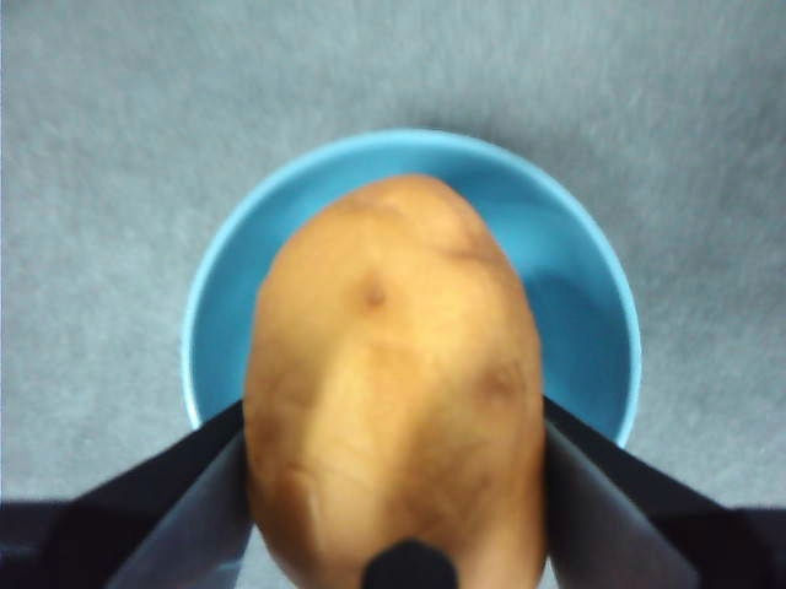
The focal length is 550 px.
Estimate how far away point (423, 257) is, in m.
0.094
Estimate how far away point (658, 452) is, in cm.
19.9
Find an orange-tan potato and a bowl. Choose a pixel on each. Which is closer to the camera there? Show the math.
Orange-tan potato: at (393, 379), depth ≈ 8.3 cm
Bowl: at (577, 308), depth ≈ 16.8 cm
Comparison: 8.3 < 16.8
Closer to the camera: orange-tan potato
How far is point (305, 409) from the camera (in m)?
0.085
